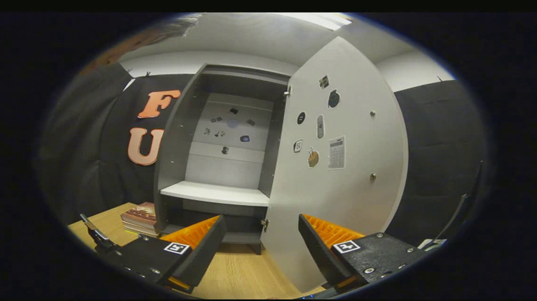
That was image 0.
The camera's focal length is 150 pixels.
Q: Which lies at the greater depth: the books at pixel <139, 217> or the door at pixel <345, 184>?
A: books
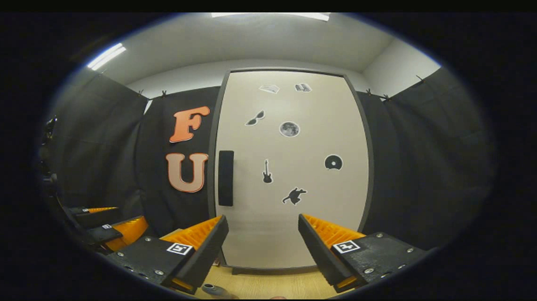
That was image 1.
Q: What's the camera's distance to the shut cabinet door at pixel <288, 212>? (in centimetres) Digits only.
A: 30.1
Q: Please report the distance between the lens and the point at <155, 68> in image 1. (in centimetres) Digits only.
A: 145.2
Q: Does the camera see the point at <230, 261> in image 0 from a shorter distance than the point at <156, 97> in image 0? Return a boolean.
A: True
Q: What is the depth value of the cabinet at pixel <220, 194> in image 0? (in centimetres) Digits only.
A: 55.2
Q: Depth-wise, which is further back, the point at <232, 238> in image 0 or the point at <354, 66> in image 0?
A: point at <232, 238> in image 0
